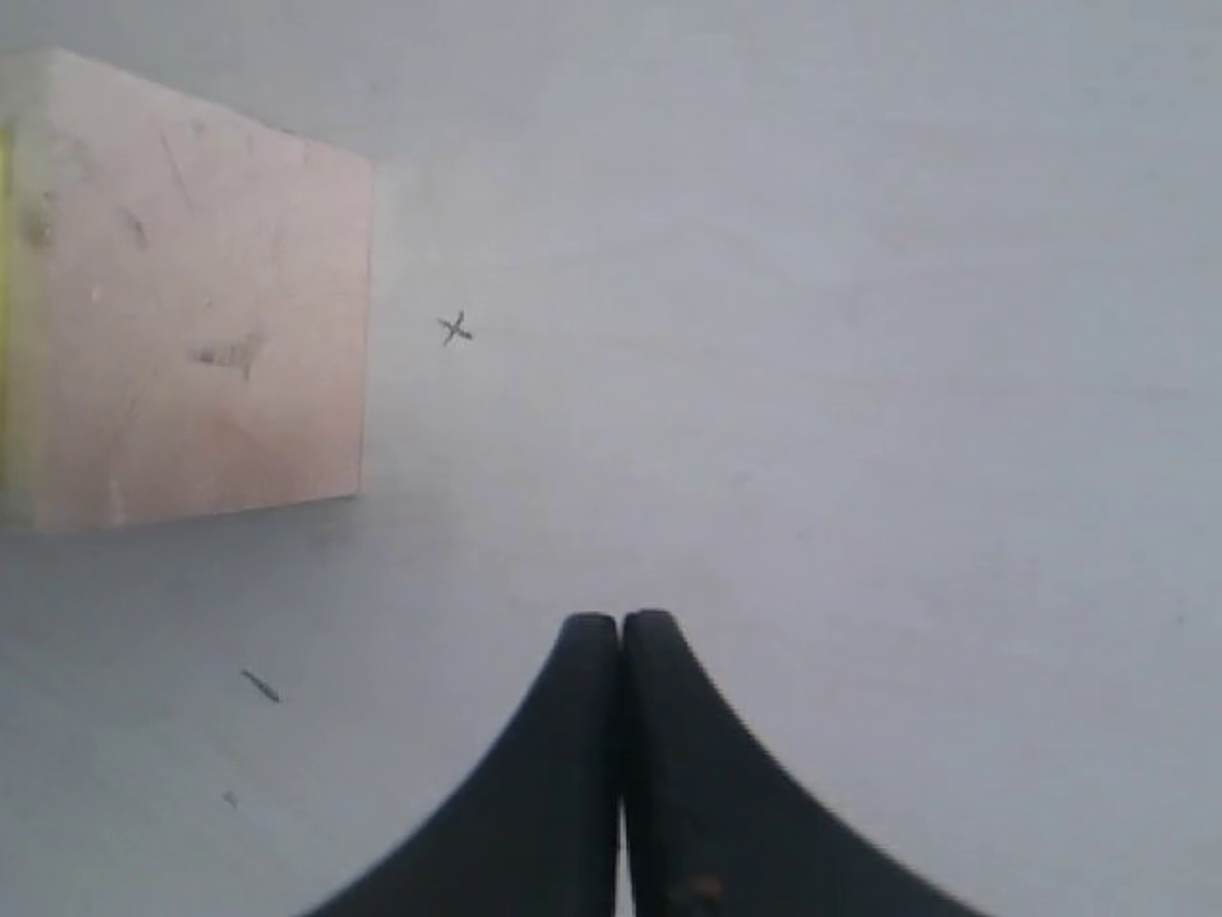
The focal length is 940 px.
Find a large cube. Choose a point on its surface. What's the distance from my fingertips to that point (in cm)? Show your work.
Where the fingertips would meet: at (620, 685), depth ~ 12.0 cm
Large cube: at (184, 243), depth ~ 17.5 cm
Forward = object depth - fingertip depth = 17.5 - 12.0 = 5.5 cm
Right of the fingertips ~ -8.0 cm
Down from the fingertips ~ -6.7 cm
Distance = sqrt(forward**2 + right**2 + down**2) = sqrt(5.5**2 + (-8.0)**2 + (-6.7)**2) = 11.8 cm
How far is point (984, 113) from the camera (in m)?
0.17
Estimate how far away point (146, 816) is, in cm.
25.8
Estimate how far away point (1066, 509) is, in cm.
16.1
